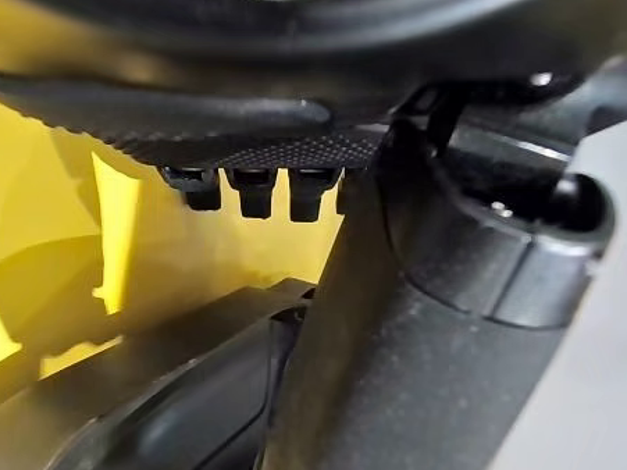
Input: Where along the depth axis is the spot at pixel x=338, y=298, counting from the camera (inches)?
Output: ~2.8 inches
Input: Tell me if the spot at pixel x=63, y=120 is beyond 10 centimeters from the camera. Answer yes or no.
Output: no
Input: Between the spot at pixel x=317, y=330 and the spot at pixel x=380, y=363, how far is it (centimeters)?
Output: ~1.5 centimeters
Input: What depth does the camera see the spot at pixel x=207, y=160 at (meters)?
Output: ~0.086 meters
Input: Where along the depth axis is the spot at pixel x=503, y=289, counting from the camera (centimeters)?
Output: ~5.6 centimeters
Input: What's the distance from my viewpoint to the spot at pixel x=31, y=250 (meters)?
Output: ~0.125 meters
